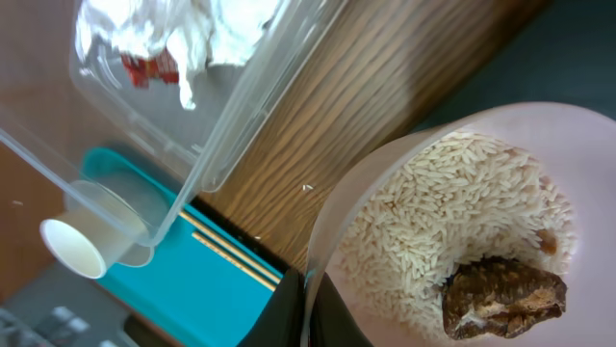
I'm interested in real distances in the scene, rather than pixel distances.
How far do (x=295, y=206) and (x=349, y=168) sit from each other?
0.074 meters

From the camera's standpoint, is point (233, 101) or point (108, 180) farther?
point (108, 180)

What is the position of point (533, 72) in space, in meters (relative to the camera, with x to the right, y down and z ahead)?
(0.139, -0.060, 0.188)

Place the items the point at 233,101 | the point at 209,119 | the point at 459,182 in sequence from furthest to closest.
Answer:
the point at 209,119 > the point at 233,101 > the point at 459,182

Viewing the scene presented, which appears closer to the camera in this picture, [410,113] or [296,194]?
[410,113]

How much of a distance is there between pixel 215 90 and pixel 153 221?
0.556 ft

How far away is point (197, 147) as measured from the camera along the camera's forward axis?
31.4cm

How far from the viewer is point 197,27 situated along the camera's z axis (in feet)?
0.724

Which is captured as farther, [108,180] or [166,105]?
[108,180]

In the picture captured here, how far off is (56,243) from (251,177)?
8.72 inches

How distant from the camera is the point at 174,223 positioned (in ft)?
1.278

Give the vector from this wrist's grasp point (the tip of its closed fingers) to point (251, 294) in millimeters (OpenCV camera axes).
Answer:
(-70, 124, 310)

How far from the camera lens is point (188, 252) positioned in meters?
0.409

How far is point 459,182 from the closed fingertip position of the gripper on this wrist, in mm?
64

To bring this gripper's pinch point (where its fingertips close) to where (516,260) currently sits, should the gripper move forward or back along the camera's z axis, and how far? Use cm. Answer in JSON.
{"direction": "forward", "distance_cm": 2.4}

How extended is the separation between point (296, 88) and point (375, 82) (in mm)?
63

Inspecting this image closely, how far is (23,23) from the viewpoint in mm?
321

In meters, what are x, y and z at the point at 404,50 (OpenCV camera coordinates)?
(0.067, -0.082, 0.210)

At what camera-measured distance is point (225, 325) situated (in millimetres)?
467

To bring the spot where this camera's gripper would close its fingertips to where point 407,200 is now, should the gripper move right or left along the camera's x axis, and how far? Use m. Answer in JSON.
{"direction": "right", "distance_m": 0.037}

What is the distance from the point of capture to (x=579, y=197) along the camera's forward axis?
0.104 meters

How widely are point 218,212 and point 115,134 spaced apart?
0.482 ft

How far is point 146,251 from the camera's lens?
0.351m

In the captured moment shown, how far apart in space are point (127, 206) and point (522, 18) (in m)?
0.365

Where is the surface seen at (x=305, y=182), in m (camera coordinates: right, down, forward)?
(0.000, 0.010, 0.293)

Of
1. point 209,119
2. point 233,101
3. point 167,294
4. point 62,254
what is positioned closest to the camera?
point 233,101

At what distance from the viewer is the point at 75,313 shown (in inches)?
20.97
